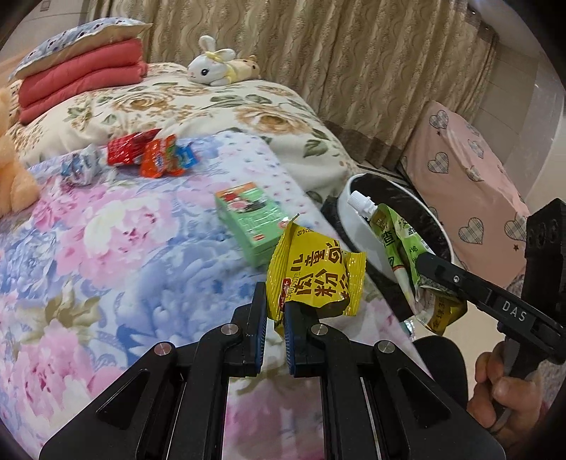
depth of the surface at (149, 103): 410 millimetres
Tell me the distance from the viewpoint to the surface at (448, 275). 121 millimetres
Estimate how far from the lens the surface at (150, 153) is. 251 millimetres
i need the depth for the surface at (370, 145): 1593 millimetres
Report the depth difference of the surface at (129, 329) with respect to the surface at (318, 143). -321 millimetres
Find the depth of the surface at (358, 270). 104 millimetres
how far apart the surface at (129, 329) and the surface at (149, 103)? 523 millimetres
